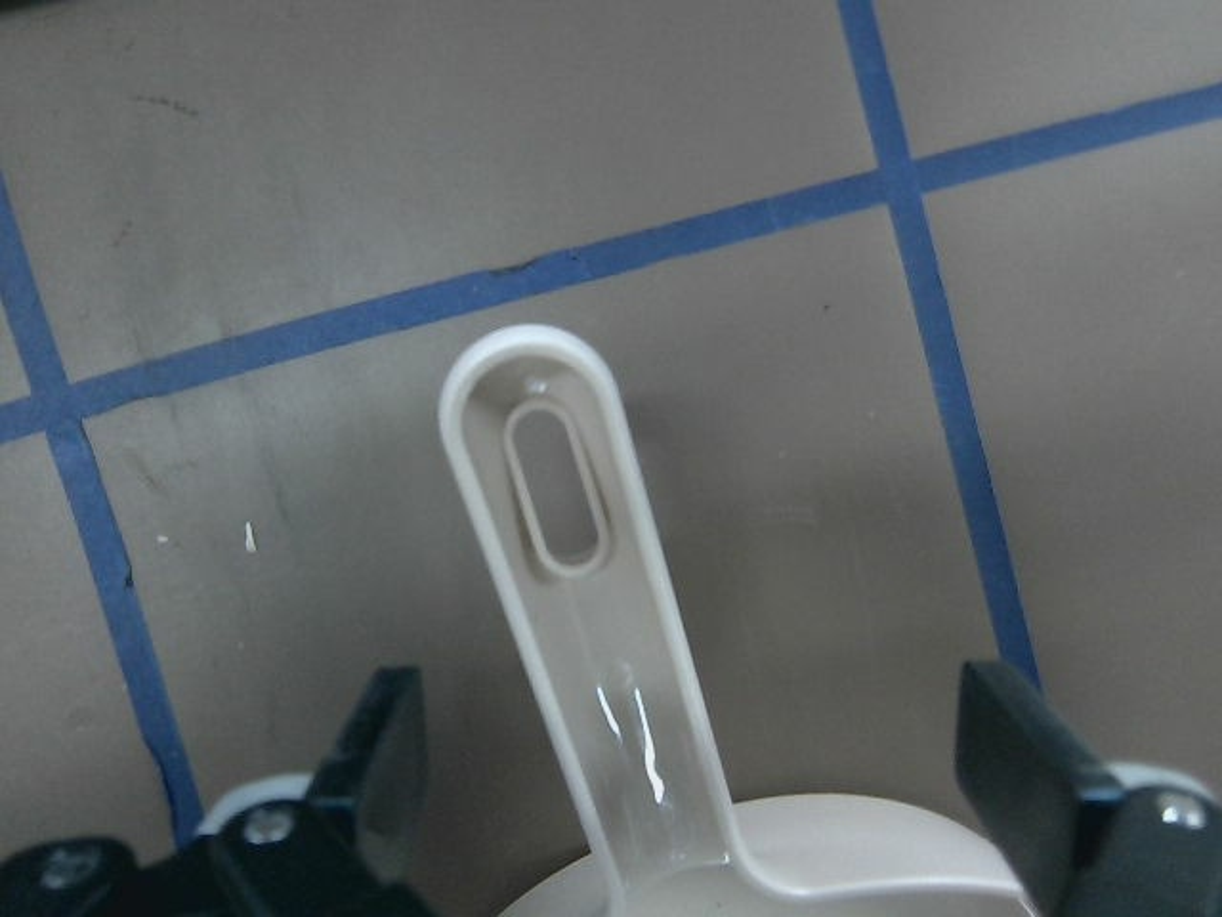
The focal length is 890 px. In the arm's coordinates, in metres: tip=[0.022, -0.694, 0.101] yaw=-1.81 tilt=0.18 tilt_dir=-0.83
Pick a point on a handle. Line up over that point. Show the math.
Handle: pixel (579, 572)
Where the gripper would land: (642, 576)
Gap right in the picture ≈ -0.018 m
Gap up in the picture ≈ 0.001 m
Picture right, in the arm's axes = (cos(yaw), sin(yaw)) = (cos(-1.81), sin(-1.81)) = (-0.237, -0.972)
Picture up, in the arm's axes = (-sin(yaw), cos(yaw)) = (0.972, -0.237)
Move = gap right · picture right + gap up · picture up = -0.018 · (-0.237, -0.972) + 0.001 · (0.972, -0.237) = (0.005, 0.017) m
Goal = tip + move = (0.022, -0.694) + (0.005, 0.017) = (0.027, -0.677) m
Distance to move = √(0.005² + 0.017²) = 0.018 m
Lined up before the move (within 0.02 m)? 0.018 < 0.02, so yes
